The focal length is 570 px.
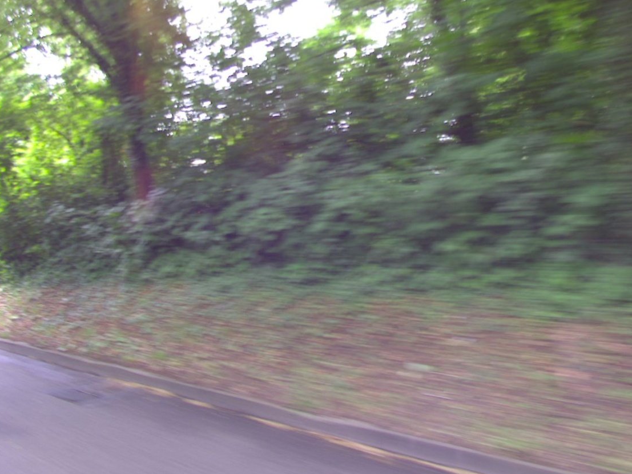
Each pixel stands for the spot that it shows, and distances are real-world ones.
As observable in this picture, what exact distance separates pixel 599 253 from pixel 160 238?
751 centimetres

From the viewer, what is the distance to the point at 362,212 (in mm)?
8750

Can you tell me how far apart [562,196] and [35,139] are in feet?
45.7

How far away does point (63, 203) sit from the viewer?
561 inches

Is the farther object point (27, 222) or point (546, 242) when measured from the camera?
point (27, 222)

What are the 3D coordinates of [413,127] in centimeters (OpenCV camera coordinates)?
(165, -182, 978)

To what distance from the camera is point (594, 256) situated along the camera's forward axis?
6.01 metres

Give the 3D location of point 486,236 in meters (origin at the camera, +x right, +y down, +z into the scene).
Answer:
(1.99, -0.01, 6.70)

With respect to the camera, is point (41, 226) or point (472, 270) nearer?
point (472, 270)

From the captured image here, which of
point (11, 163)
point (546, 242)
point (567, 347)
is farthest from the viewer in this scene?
point (11, 163)

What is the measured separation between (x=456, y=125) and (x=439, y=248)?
2766 millimetres

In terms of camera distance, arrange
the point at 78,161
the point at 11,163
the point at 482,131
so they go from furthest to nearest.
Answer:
the point at 78,161
the point at 11,163
the point at 482,131

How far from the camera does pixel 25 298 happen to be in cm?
1258

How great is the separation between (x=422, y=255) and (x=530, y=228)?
1489 mm

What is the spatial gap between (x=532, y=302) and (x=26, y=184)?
521 inches

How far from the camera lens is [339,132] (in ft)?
38.6

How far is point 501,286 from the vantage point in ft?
20.9

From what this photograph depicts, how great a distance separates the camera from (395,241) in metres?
8.83

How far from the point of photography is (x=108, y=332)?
871 cm

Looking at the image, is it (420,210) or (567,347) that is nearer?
(567,347)

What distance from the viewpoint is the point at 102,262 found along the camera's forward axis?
1212 cm

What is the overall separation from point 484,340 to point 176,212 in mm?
6687

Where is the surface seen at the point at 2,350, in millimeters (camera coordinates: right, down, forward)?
(-5131, 1800, 9131)
